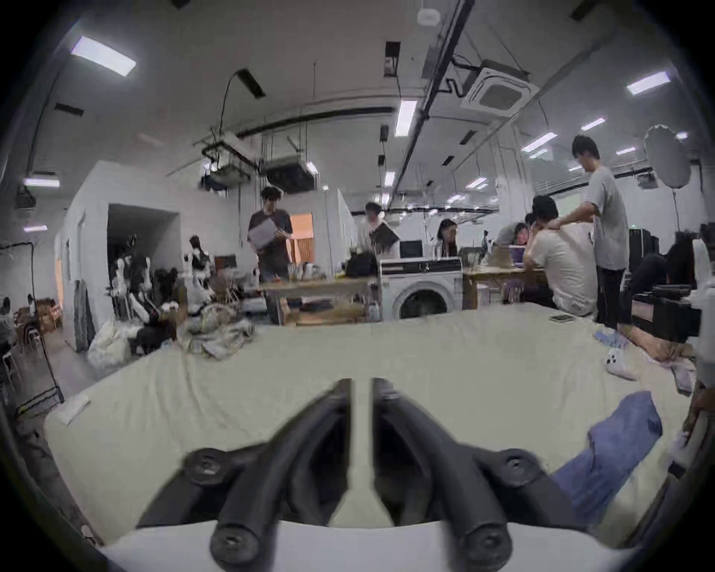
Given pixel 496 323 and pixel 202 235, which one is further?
pixel 202 235

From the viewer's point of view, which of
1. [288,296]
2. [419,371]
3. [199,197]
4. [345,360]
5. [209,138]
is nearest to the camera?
[419,371]

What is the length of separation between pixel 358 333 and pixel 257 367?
44.1cm

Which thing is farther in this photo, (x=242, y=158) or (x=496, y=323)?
(x=242, y=158)

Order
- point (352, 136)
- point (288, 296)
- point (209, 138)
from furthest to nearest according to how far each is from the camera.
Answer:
point (352, 136)
point (209, 138)
point (288, 296)

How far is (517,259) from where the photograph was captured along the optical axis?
5.131 ft

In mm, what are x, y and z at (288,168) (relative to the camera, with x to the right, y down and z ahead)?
(-1721, -2932, 4555)

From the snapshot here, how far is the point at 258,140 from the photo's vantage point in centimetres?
475.7

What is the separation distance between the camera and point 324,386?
48.9 cm

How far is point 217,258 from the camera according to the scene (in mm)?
4365

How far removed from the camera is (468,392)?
0.40m

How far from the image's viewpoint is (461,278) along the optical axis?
1.37m

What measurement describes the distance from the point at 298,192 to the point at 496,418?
22.517 ft

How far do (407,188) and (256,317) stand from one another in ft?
24.23

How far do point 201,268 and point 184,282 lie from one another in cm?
131.6

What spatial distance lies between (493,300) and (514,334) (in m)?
2.12

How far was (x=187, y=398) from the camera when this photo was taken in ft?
1.24

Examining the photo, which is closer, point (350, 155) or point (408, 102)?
point (408, 102)

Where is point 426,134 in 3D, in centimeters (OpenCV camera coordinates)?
(236.0, -525.0, 583.1)

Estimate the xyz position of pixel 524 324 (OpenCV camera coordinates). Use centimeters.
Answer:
(70.5, 16.2, 71.0)

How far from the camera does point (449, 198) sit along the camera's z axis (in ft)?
25.32

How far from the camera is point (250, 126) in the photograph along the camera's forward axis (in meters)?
3.98

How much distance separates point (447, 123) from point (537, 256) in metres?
6.65
